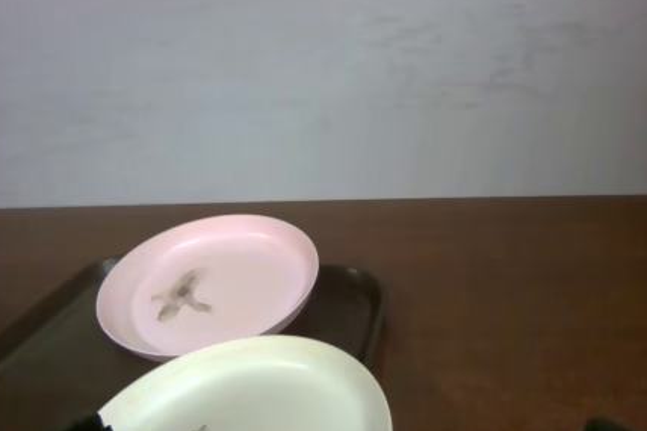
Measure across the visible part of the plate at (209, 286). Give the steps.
Physical span ~ 18.9 cm
Edge pixels: (97, 312), (316, 256)
Apparent span = sqrt((316 - 97)**2 + (312 - 256)**2) = 226 px
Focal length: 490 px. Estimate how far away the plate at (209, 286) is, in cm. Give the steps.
Distance = focal length * physical span / apparent span = 490 * 18.9 / 226 = 41.0 cm
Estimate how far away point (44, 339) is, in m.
0.41
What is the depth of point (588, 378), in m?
0.33
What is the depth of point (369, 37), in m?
0.53
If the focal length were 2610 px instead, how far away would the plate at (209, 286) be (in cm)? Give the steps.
Distance = focal length * physical span / apparent span = 2610 * 18.9 / 226 = 218.3 cm
